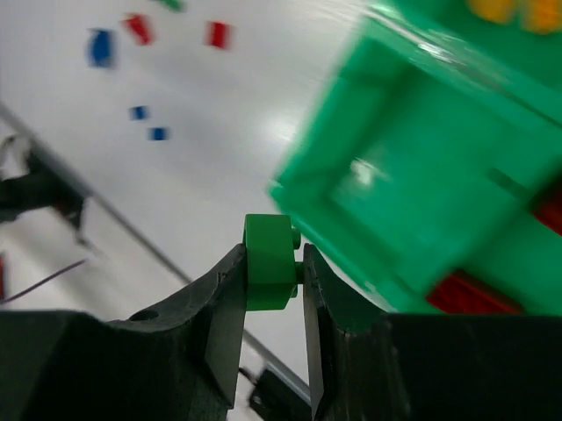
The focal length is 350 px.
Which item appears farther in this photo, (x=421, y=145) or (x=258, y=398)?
(x=258, y=398)

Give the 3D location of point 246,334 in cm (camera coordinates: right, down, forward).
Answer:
(-5.4, 16.2, 44.1)

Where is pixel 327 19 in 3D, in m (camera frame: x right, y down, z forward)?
(0.034, -0.162, 0.294)

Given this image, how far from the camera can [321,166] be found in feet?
0.97

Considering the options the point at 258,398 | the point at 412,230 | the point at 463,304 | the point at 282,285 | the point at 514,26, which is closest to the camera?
the point at 282,285

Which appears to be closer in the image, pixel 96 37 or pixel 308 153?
pixel 308 153

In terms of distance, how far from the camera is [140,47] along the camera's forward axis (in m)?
0.43

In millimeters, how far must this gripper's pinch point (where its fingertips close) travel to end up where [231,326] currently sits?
52

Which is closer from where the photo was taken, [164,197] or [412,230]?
[412,230]

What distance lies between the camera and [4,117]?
26.77 inches

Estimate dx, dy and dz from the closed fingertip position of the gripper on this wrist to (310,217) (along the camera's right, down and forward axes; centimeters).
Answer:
(2.5, -1.0, 16.0)

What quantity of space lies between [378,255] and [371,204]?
0.149ft

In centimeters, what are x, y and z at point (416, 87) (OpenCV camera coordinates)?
(10.0, -9.5, 26.7)

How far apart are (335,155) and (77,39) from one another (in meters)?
0.44

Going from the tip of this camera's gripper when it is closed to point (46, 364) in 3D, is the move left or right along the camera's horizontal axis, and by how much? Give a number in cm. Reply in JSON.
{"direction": "left", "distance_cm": 1.7}

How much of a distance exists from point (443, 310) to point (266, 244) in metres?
0.20

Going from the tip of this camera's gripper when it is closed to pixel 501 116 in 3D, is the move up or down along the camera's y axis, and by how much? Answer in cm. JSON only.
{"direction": "up", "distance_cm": 6.7}

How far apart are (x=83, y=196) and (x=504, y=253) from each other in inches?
23.74

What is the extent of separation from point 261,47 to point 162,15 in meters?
0.15

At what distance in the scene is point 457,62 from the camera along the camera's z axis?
18.2 centimetres

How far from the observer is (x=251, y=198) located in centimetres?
38.6

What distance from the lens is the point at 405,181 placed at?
0.29 meters

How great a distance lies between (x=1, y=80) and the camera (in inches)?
25.79

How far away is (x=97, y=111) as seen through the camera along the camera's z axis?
0.51m

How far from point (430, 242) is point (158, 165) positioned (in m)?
0.37

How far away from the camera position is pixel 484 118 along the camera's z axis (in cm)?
24.8

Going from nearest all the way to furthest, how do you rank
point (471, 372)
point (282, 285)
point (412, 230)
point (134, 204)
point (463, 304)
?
point (471, 372)
point (282, 285)
point (463, 304)
point (412, 230)
point (134, 204)
